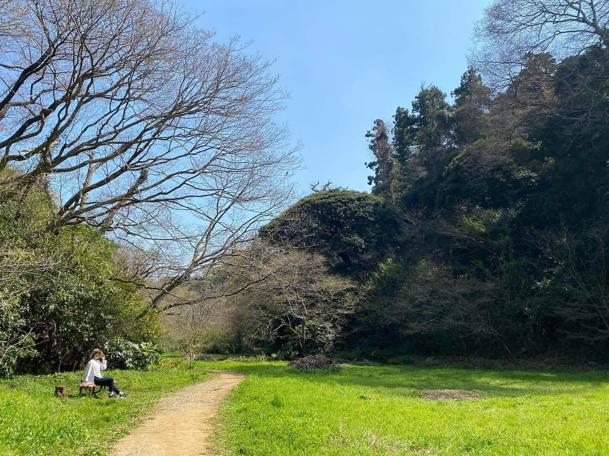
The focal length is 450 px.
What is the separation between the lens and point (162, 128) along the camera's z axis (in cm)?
1109

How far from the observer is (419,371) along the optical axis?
57.5 feet

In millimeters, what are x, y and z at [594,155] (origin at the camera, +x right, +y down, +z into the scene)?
(12667, -3194, 19578)

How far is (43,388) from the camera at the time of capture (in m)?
9.76

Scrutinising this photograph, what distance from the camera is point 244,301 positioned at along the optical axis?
1073 inches

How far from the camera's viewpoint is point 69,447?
18.5 ft

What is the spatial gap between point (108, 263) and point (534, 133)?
65.1 ft

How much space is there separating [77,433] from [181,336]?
1780cm

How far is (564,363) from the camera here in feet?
59.5

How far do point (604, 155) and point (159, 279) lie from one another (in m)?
19.7

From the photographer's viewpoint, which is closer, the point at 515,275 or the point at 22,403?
the point at 22,403

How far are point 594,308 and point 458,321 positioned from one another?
18.8 feet

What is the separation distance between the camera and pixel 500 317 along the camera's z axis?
69.1 feet

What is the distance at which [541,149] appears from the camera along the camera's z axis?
22109mm

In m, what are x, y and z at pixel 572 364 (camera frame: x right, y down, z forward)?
(10.77, 5.49, 17.97)

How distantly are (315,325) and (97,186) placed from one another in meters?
15.0

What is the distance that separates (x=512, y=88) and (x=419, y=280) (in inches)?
415

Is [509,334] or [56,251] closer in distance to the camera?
[56,251]

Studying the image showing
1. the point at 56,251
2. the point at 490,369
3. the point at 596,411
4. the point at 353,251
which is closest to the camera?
the point at 596,411

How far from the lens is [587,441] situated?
5.55 metres

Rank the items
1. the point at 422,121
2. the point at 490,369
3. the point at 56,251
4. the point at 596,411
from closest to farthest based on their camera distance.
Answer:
the point at 596,411 → the point at 56,251 → the point at 490,369 → the point at 422,121

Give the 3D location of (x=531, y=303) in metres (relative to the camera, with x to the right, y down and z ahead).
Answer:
(10.01, 3.34, 19.73)

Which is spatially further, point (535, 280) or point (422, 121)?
point (422, 121)
